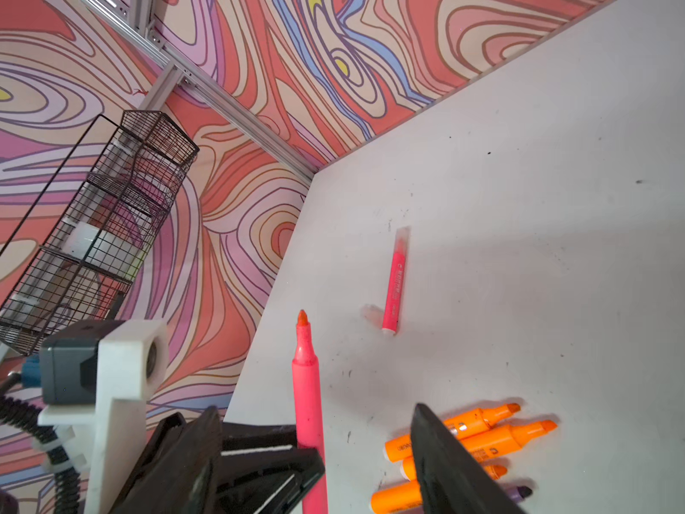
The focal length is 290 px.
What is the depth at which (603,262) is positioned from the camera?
236mm

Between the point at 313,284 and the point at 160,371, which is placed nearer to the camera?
the point at 160,371

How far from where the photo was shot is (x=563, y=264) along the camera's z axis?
0.831ft

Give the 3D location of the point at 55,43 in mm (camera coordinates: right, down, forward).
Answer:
(-518, -361, 460)

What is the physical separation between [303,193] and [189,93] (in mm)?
342

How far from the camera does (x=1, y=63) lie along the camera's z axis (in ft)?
1.351

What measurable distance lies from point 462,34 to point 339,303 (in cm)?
40.1

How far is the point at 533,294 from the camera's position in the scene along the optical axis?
0.258 m

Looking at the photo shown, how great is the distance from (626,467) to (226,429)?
9.18 inches

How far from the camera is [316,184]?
2.316 ft

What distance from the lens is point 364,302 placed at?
0.400 metres

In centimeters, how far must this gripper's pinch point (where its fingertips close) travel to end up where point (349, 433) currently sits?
26.6

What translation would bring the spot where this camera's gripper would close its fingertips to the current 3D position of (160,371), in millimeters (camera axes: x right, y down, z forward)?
(-84, 6, 47)

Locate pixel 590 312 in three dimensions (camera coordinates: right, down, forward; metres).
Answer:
(0.175, 0.037, 0.228)

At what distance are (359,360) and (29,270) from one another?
0.528 metres

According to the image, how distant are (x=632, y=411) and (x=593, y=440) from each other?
0.027 metres

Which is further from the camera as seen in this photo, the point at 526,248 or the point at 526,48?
the point at 526,48

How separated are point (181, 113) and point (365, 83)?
15.67 inches

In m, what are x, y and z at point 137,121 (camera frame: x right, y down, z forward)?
(-0.384, -0.237, 0.495)

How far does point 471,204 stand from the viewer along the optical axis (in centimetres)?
34.6

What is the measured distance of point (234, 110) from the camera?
0.649 m

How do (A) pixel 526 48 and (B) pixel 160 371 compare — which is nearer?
(B) pixel 160 371

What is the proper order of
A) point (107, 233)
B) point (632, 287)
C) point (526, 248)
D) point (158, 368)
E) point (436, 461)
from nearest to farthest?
point (436, 461) → point (158, 368) → point (632, 287) → point (526, 248) → point (107, 233)

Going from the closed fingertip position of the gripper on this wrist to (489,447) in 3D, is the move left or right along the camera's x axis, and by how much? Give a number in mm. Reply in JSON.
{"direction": "right", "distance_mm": 116}

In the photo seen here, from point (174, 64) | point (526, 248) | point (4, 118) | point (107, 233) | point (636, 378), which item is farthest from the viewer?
point (174, 64)

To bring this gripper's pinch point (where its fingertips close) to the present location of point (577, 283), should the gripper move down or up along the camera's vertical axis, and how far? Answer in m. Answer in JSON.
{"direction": "up", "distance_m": 0.031}

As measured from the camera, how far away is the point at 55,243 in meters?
0.415
